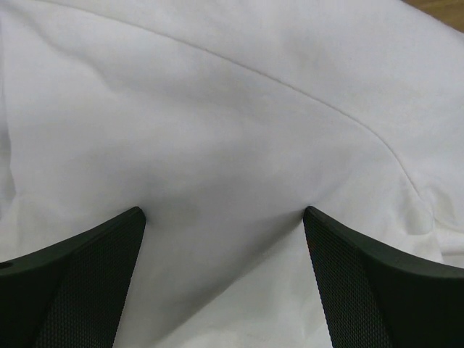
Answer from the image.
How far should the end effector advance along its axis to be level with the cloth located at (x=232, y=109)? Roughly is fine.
4 cm
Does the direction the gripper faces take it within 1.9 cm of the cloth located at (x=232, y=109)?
no
